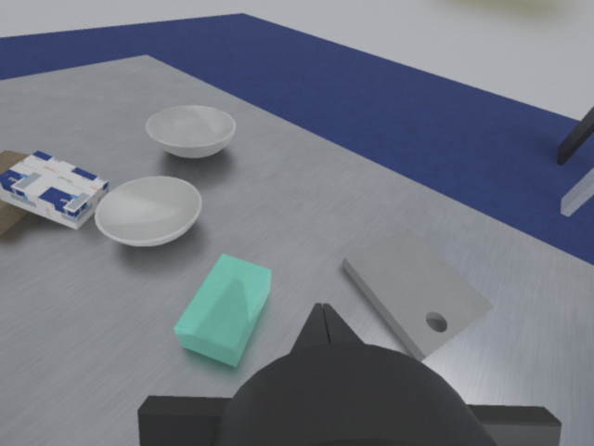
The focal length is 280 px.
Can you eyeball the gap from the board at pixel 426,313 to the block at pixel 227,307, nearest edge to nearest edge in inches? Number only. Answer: 4
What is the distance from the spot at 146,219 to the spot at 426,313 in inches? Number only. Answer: 13
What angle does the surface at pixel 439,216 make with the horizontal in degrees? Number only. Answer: 0
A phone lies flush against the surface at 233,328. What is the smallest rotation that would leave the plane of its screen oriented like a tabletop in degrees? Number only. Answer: 0
